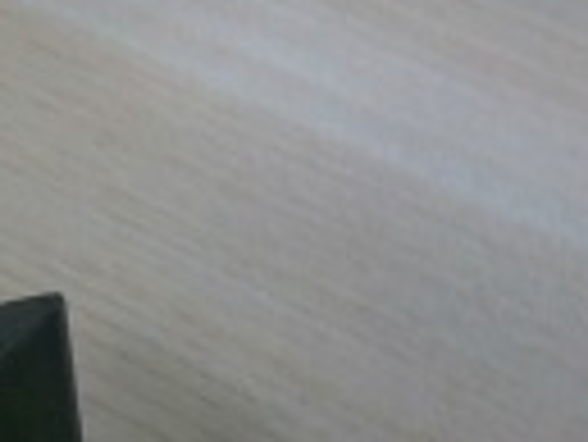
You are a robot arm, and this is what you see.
Question: What's the length of the vector from point (389, 248) to point (417, 353)? [centimeters]
Answer: 1.4 centimetres

Question: Report the depth value at point (312, 52).
A: 57.0 centimetres
B: 13.0 centimetres
C: 27.2 centimetres
Answer: B

Question: Is point (553, 293) out past 6 centimetres from the camera?
A: Yes
B: No
Answer: A

Question: Tell me how far it is between point (34, 316) and point (207, 380).
A: 27.9 centimetres
B: 3.2 centimetres
C: 6.5 centimetres
D: 13.5 centimetres
Answer: B

Question: Which is farther from the spot the photo was taken from, point (417, 353) or point (34, 316)?
A: point (34, 316)
B: point (417, 353)
Answer: B

Question: What's the camera depth reading for point (389, 248)?
A: 3.3 centimetres
B: 6.1 centimetres
C: 11.4 centimetres
D: 21.2 centimetres
Answer: C

Question: What's the range from the camera to point (476, 230)?
A: 20.7 centimetres
B: 69.3 centimetres
C: 37.9 centimetres
D: 11.3 centimetres
Answer: D

